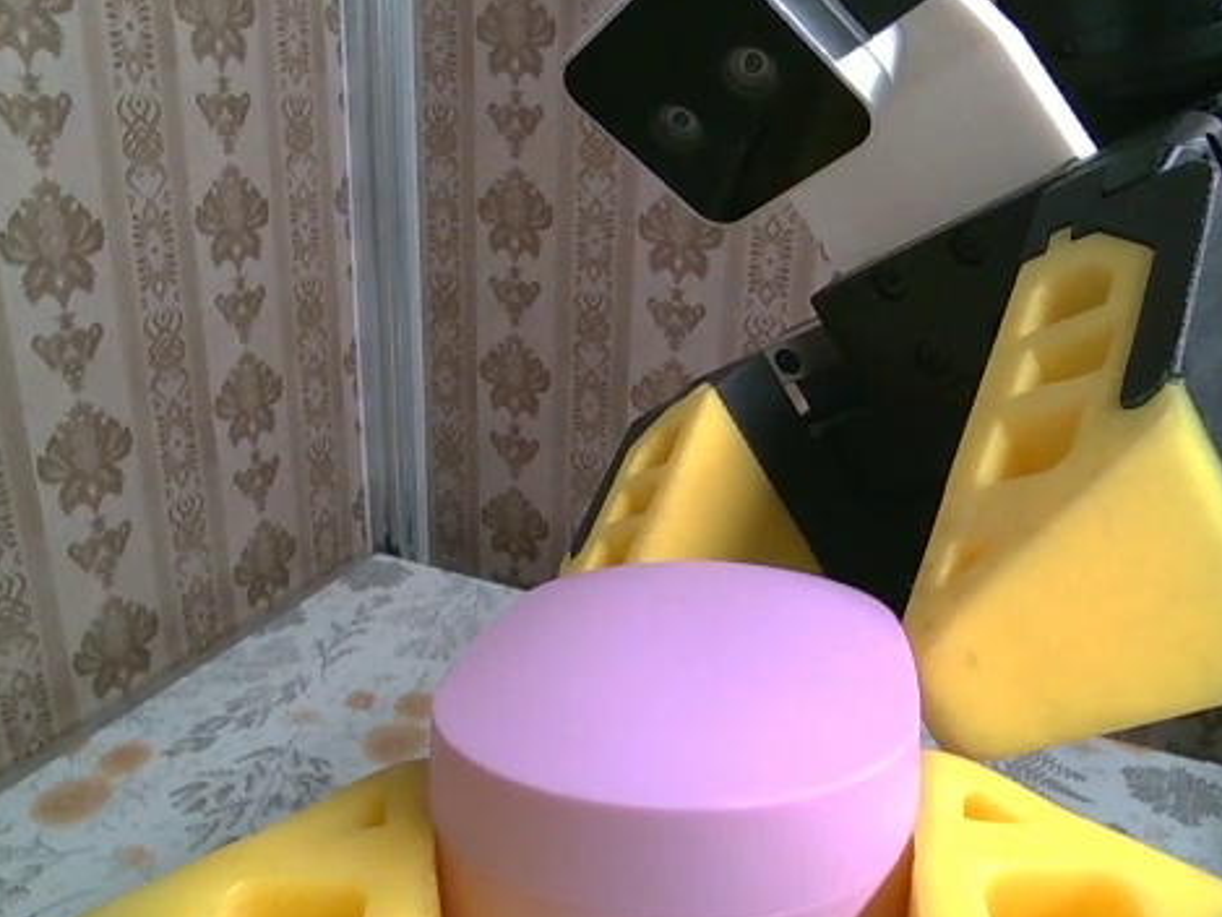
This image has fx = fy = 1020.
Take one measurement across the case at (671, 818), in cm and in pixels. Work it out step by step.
Real size ≈ 3.4 cm
Edge pixels: (433, 818), (915, 818)
Size in the image = 915 − 433 = 482 px
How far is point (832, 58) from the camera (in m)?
0.151
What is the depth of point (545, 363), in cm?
83.8
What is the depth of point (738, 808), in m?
0.064
